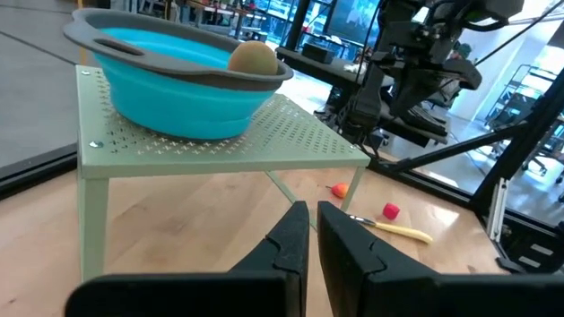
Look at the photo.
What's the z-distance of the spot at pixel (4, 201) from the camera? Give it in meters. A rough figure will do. 0.34 m
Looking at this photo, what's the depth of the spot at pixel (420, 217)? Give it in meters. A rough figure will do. 0.61 m
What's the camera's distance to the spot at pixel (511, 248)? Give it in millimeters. 711 mm
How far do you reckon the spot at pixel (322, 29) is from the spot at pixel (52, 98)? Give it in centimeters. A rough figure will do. 238 cm
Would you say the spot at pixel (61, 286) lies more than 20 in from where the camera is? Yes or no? no
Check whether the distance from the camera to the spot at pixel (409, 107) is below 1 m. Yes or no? yes
